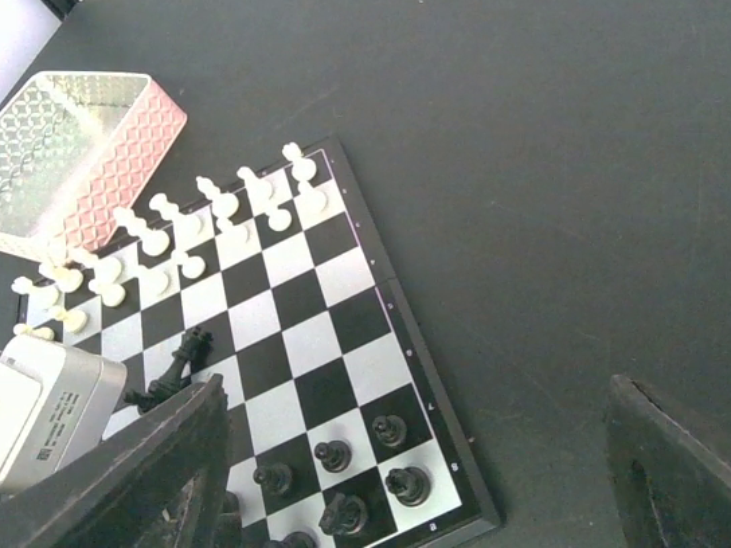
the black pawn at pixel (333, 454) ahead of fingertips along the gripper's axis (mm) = 112
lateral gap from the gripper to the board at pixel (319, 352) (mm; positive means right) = -54
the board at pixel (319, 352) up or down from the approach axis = down
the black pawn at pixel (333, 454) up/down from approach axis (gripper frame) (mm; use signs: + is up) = -143
